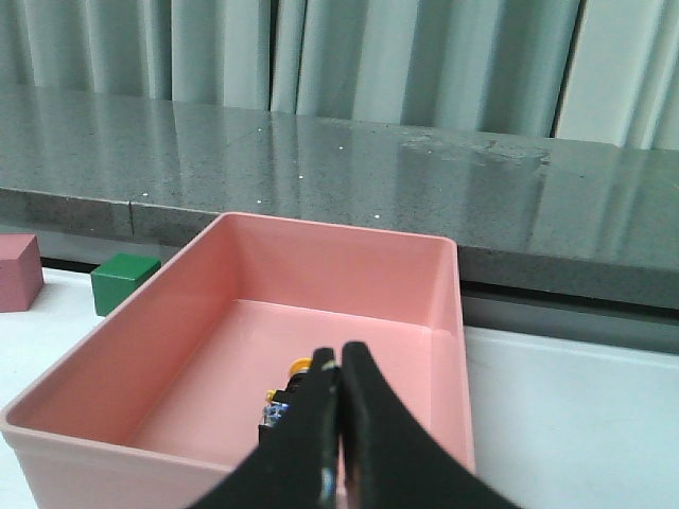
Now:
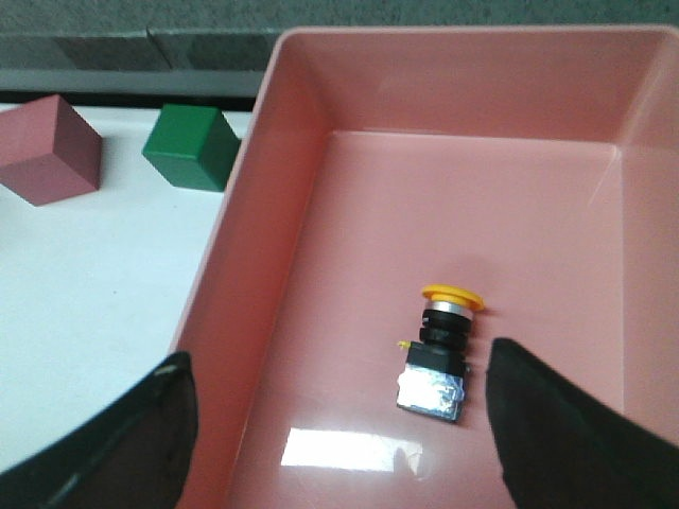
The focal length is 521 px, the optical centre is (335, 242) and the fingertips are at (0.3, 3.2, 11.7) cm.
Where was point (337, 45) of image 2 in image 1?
[258, 226]
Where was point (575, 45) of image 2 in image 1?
[398, 242]
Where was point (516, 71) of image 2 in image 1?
[365, 258]
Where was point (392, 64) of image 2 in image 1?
[290, 245]
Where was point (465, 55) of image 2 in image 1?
[336, 242]
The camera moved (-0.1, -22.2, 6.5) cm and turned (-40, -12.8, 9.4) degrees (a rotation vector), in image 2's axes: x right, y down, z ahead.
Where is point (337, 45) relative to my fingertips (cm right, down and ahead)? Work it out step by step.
Match in image 1: (258, 226)
Lens distortion: small
Corrected for the turn = (258, 226) rotated by (40, 12.8, -9.4) degrees = (334, -211)
Disparity in y = -211 - 45 = -256 px
Pixels from centre = -211 - 242 = -453 px
Depth = (focal length * move down - pixels from centre * move ahead) / disparity = (521 * (-22.2) - (-453) * 6.5) / (-256) = (-11566.2 - (-2944.5)) / (-256) = -8621.7 / (-256) = 33.7 cm
Right of the camera = (x - centre x) * depth / focal length = (337 - 335) * 33.7 / 521 = 0.1 cm
Down from the camera = (y - centre y) * depth / focal length = (45 - 242) * 33.7 / 521 = -12.7 cm
From the fingertips = (right, down, depth) - fingertips = (0.1, -12.7, 33.7) - (0.3, 3.2, 11.7) = (-0.2, -15.9, 22.0) cm
If I closed now, would that point be between the fingertips? no
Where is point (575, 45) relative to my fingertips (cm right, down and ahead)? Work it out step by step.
Match in image 1: (398, 242)
Lens distortion: small
Corrected for the turn = (398, 242) rotated by (40, 12.8, -9.4) degrees = (529, -241)
Disparity in y = -241 - 45 = -286 px
Pixels from centre = -241 - 242 = -483 px
Depth = (focal length * move down - pixels from centre * move ahead) / disparity = (521 * (-22.2) - (-483) * 6.5) / (-286) = (-11566.2 - (-3139.5)) / (-286) = -8426.7 / (-286) = 29.5 cm
Right of the camera ≈ 13.5 cm
Down from the camera ≈ -11.1 cm
From the fingertips = (right, down, depth) - fingertips = (13.5, -11.1, 29.5) - (0.3, 3.2, 11.7) = (13.2, -14.3, 17.8) cm
If I closed now, would that point be between the fingertips? no
